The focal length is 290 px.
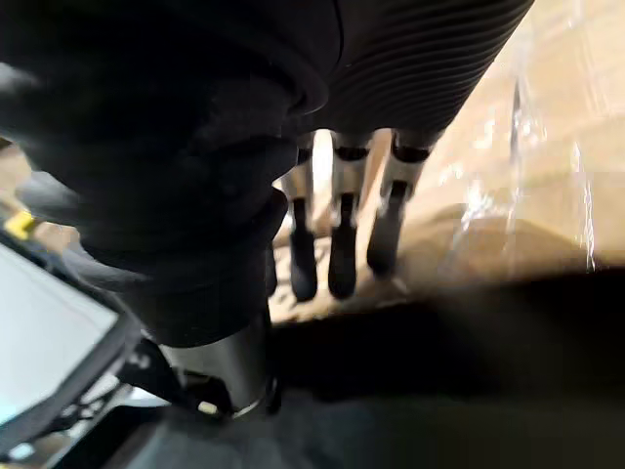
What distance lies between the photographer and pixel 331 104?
8.7 centimetres

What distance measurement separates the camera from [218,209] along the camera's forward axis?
0.198 feet

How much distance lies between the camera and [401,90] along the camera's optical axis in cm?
8.1

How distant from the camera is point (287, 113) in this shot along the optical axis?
0.072m

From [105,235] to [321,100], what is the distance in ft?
0.187

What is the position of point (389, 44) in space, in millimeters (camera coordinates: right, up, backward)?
(19, 45, -66)

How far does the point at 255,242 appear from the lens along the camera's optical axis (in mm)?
69

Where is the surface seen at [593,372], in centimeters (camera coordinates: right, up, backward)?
(8.1, -3.6, -8.2)

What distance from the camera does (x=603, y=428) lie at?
0.076m

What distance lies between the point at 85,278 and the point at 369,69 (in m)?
0.080

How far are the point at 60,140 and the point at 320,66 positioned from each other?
5.1 cm

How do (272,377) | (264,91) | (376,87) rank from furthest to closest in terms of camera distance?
(272,377) > (376,87) > (264,91)

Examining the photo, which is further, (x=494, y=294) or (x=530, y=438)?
(x=494, y=294)

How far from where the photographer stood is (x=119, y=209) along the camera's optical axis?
0.052m

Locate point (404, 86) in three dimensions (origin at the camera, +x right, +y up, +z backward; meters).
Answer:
(0.027, 0.043, -0.079)

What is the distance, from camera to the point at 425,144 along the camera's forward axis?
107 mm

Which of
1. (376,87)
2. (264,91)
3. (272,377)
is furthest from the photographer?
(272,377)

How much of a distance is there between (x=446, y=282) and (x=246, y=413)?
0.101 meters

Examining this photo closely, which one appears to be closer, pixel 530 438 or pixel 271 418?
pixel 530 438

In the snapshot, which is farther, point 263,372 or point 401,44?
point 263,372

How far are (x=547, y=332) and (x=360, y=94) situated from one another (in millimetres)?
96

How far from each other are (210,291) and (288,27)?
0.057 m

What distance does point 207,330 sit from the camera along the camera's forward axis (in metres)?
0.078
